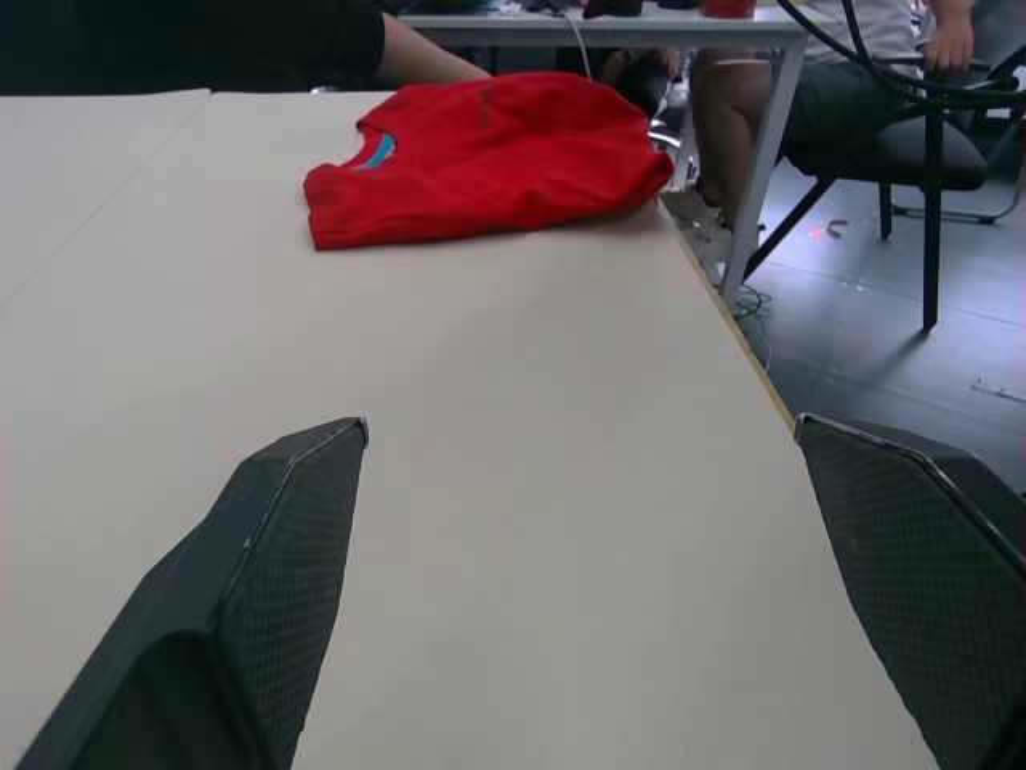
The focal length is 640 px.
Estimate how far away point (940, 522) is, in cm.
6.9
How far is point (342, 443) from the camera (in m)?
0.091
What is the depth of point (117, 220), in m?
0.394
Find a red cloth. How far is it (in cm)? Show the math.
Position in the image: (533, 151)
Edge pixels: (306, 176), (646, 138)
Size in pixels = √((646 − 306)² + (176 − 138)²) = 342 px
Actual size ≈ 25.0 cm
Depth = focal length × actual size ÷ size in pixels = 640 × 25.0 ÷ 342 = 46.8 cm
